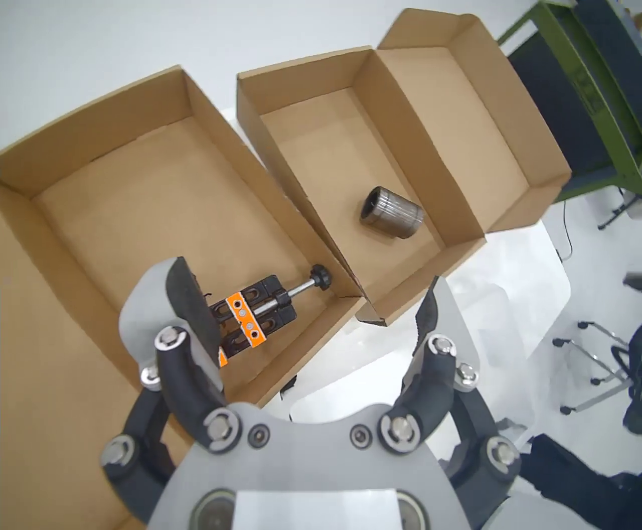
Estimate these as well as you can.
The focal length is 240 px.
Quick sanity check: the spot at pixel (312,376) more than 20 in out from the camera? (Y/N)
N
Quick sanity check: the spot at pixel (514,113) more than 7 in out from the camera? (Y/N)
Y
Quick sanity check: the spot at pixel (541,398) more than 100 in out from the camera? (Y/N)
N
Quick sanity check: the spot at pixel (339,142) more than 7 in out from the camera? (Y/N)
Y
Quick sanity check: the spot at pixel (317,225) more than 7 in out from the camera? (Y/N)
Y
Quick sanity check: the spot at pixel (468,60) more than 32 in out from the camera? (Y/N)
N
